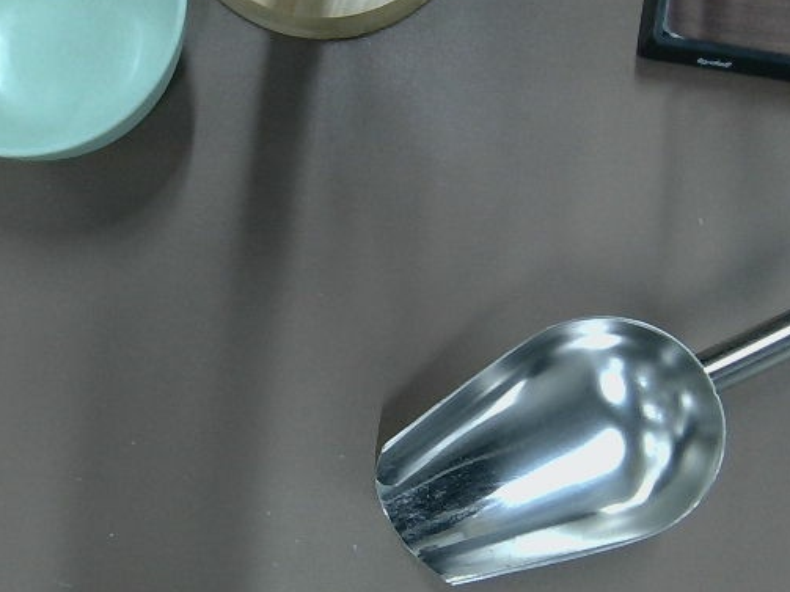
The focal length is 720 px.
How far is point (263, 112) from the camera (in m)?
0.349
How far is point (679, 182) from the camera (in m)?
0.349
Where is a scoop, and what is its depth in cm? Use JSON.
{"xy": [558, 446], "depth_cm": 32.4}
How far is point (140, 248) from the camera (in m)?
0.348
